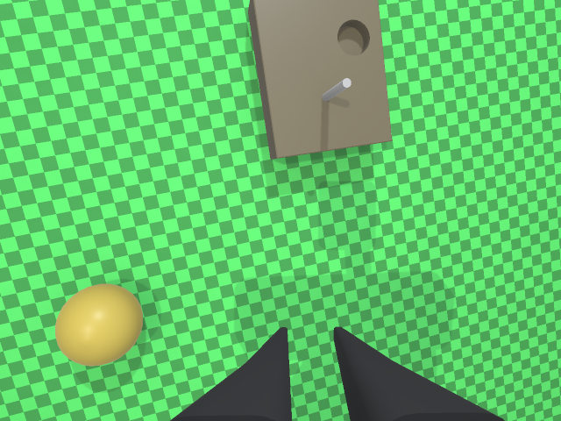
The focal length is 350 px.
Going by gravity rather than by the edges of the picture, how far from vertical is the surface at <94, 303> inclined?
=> approximately 37 deg
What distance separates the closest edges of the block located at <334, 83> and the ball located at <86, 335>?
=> approximately 11.1 cm
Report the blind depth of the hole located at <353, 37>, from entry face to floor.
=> approximately 0.9 cm
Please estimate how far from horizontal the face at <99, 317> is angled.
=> approximately 36 deg
